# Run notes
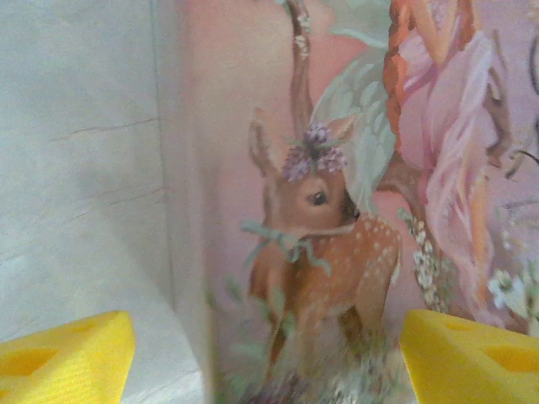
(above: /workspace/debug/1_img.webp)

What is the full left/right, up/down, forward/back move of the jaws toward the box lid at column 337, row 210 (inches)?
Right 0.7in, then up 1.3in, then forward 0.3in
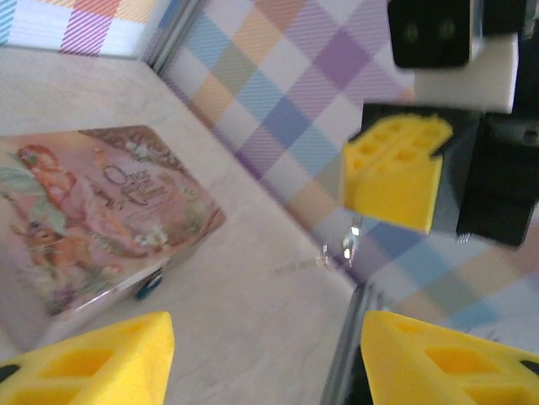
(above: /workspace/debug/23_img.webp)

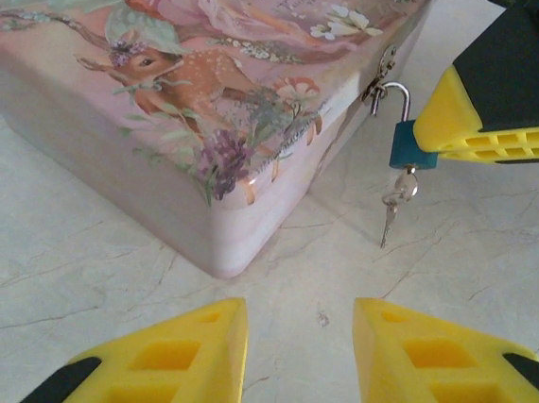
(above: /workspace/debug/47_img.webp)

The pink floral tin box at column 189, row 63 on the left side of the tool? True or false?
True
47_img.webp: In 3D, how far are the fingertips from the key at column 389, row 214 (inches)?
Roughly 5.3in
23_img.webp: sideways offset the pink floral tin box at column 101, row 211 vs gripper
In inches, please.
Left 6.3in
